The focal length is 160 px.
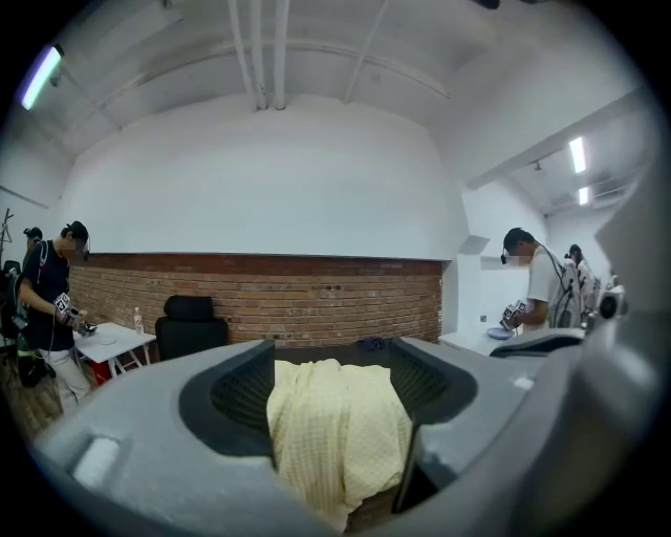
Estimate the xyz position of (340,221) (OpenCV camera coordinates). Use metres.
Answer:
(0.032, -0.317, 1.108)

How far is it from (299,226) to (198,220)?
2.416 ft

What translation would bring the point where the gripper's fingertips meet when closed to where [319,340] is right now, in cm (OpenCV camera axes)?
(-13.3, 50.9, 101.6)

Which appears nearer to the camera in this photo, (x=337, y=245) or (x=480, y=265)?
(x=337, y=245)

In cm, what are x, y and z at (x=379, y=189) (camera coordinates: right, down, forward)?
(35.5, -63.2, 120.2)

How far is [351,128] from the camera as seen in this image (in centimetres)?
120.6

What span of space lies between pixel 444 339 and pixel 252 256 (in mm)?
1655

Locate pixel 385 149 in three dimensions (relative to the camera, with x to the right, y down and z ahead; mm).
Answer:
(468, -1105, 1264)

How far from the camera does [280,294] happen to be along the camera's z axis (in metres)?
1.098

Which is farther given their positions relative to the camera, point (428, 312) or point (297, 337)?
point (428, 312)

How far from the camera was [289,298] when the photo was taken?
43.69 inches

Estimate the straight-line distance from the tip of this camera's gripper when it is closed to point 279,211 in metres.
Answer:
1.081

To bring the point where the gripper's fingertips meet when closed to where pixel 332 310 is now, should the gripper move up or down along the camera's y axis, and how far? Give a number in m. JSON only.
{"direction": "down", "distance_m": 0.287}

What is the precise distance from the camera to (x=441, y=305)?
55.42 inches

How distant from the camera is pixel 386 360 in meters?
0.907

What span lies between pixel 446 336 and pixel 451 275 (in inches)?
22.46

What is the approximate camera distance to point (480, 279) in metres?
1.304

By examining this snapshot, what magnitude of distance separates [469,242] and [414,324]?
0.906m

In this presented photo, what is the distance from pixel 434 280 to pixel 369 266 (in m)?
0.728

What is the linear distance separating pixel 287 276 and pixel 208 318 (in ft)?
2.192

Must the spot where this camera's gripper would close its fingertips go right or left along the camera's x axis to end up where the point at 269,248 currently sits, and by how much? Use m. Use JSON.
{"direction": "left", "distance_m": 0.441}

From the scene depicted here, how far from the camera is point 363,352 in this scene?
1017mm

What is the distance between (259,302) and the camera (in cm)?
106.1

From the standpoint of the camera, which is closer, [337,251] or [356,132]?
[337,251]

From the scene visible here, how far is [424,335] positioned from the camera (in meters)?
1.336

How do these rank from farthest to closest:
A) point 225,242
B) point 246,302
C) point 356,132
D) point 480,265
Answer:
point 480,265, point 356,132, point 246,302, point 225,242

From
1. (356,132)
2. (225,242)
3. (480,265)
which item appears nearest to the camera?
(225,242)
